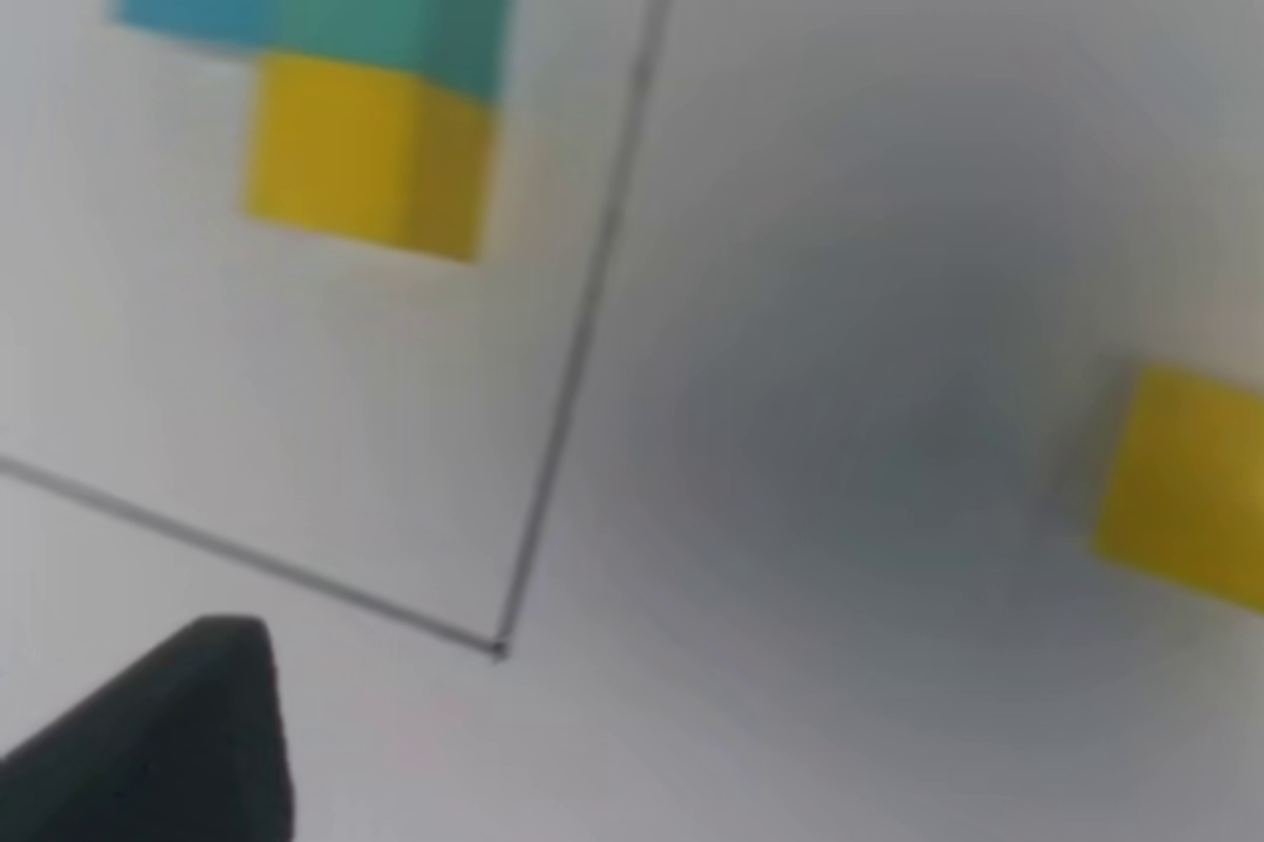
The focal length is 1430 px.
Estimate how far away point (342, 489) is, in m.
0.353
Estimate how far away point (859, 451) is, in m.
0.321
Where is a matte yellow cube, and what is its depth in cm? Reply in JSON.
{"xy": [1229, 473], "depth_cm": 27.2}
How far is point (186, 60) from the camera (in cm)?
36.2
